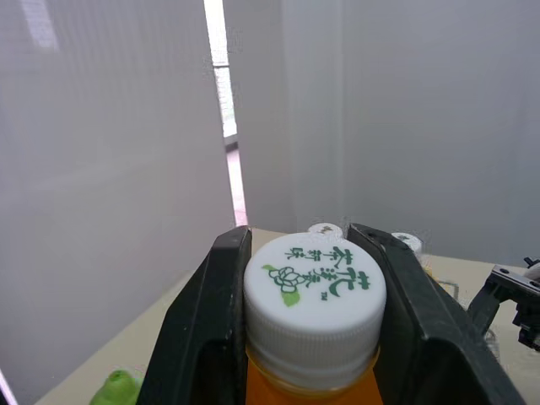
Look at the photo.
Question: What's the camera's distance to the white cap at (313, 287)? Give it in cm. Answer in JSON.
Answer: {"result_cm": 6.7}

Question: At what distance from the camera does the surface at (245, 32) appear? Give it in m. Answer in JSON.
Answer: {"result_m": 0.876}

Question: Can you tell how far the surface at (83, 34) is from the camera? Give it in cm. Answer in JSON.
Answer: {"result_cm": 58.0}

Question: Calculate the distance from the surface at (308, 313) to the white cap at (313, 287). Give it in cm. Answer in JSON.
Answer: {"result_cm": 0.6}

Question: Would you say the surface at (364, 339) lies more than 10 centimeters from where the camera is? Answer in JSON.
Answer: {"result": false}

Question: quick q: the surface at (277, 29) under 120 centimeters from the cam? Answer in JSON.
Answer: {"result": true}

